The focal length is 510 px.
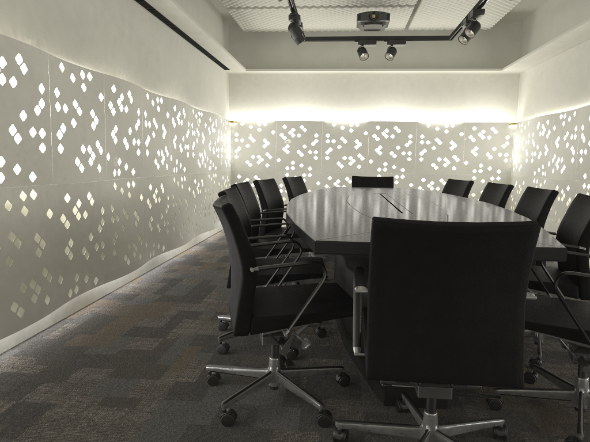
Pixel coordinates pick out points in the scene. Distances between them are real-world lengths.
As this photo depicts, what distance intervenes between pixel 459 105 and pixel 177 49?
3.67 m

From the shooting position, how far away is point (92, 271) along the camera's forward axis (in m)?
3.07

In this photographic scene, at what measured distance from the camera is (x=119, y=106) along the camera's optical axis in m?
3.33

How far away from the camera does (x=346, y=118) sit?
262 inches

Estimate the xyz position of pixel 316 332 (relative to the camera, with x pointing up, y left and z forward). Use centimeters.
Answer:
(-57, -11, 260)

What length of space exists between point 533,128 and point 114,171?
4514 millimetres

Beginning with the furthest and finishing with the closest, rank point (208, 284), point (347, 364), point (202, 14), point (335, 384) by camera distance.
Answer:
point (202, 14) → point (208, 284) → point (347, 364) → point (335, 384)

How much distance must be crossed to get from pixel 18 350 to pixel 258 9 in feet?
14.1

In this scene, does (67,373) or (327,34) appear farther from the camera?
(327,34)

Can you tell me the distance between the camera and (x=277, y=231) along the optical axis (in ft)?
12.4

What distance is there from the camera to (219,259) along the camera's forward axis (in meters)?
4.63

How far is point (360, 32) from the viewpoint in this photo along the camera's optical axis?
6516mm

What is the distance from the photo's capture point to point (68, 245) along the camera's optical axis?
2776 mm

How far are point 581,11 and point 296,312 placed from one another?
4.62 meters

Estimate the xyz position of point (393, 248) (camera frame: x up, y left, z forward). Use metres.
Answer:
(-0.07, -0.25, 1.31)

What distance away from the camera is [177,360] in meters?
2.29

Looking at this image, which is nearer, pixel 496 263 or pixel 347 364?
pixel 496 263

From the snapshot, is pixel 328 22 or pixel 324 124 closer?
pixel 328 22

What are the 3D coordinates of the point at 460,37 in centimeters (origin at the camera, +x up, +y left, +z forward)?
(152, -137, 422)

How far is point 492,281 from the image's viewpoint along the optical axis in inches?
51.8

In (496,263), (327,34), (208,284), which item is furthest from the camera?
(327,34)

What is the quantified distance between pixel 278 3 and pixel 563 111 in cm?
307

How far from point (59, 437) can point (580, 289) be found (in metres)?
2.12
